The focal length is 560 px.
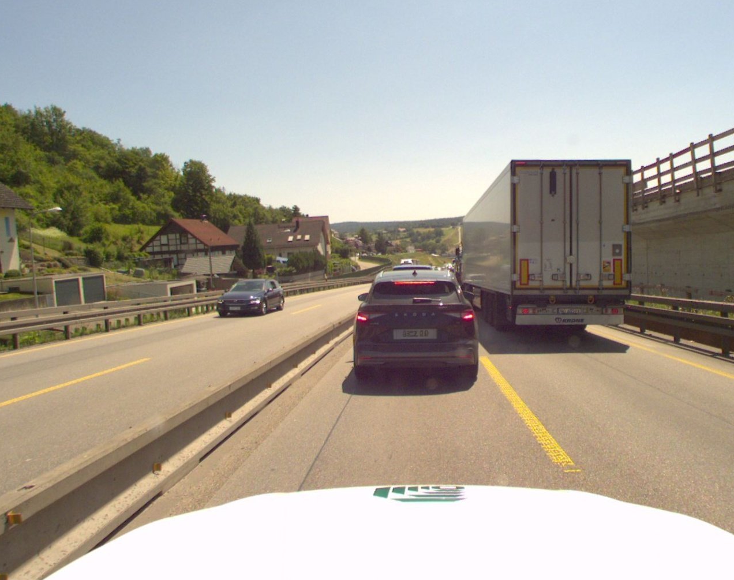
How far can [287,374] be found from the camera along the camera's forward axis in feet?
26.6

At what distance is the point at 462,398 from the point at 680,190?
15.4 m

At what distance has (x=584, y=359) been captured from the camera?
9.39 m

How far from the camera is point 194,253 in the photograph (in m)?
78.9

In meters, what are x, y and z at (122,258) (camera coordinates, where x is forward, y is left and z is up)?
(71.81, 29.74, 3.91)

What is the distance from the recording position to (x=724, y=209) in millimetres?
15739

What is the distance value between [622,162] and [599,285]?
330 centimetres

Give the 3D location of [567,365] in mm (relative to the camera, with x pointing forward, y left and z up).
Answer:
(8935, -3321, -1217)

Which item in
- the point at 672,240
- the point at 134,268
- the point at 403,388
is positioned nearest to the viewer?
the point at 403,388

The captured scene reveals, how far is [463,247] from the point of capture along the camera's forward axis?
26495 mm

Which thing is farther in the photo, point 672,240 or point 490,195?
point 672,240

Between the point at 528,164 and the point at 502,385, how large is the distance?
5721 millimetres

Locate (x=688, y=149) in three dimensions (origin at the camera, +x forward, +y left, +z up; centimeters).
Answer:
(1729, -1057, 453)

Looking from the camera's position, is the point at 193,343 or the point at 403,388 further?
the point at 193,343

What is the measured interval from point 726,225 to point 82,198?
82.5 metres

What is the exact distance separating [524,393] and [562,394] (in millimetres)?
468

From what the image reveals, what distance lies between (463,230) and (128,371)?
58.1ft

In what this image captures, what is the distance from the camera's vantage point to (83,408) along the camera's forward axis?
7.23 m

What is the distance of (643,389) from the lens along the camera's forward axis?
6.90 meters

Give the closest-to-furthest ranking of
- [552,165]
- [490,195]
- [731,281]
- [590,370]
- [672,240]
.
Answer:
[590,370], [552,165], [490,195], [731,281], [672,240]

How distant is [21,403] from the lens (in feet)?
25.1

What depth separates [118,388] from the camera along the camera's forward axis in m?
8.42

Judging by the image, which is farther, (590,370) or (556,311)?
(556,311)
